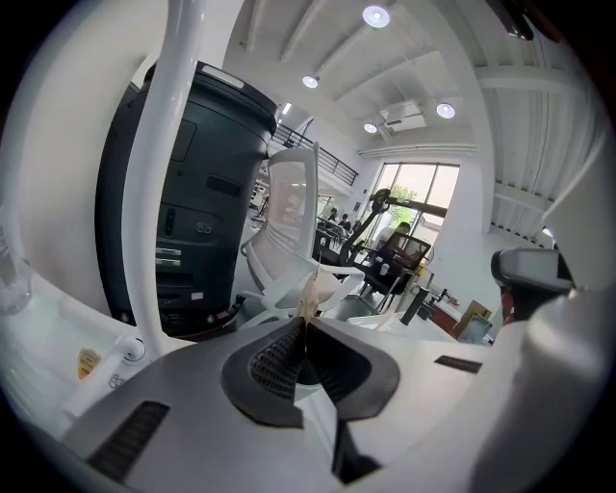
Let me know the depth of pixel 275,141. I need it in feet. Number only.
15.1
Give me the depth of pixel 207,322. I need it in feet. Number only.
1.8
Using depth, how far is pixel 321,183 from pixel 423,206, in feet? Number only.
12.7
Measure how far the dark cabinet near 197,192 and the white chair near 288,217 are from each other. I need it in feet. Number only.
1.0
